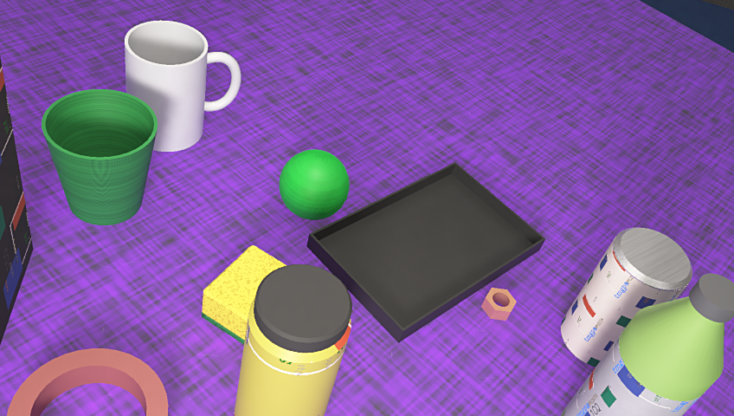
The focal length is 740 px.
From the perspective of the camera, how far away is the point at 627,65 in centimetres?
105.5

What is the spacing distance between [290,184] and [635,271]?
305mm

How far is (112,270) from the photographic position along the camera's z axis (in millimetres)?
631

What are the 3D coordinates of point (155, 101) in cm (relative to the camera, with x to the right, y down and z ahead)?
(-19.9, -10.0, 70.1)

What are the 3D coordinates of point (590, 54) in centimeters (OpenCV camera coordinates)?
(31.8, -21.8, 105.6)

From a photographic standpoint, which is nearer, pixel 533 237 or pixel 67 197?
pixel 67 197

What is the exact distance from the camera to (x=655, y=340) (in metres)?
0.498

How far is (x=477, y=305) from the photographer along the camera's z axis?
0.685m

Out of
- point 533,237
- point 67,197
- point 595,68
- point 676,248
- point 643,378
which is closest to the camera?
point 643,378

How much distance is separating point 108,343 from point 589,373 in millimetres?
407

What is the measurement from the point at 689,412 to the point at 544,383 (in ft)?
0.431

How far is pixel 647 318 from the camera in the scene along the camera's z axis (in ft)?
1.679

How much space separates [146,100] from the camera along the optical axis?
701 mm

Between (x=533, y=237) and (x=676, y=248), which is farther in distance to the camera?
(x=533, y=237)

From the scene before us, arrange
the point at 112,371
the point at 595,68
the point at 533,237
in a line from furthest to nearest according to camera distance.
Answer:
the point at 595,68 → the point at 533,237 → the point at 112,371

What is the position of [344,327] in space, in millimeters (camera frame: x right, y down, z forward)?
(-14, 73, 455)

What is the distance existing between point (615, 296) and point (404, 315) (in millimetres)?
178

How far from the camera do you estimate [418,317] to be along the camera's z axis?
657 mm

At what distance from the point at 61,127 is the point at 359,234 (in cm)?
28.2

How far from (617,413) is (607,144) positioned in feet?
1.471

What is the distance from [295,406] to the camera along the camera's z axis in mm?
489

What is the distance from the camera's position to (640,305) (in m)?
0.594
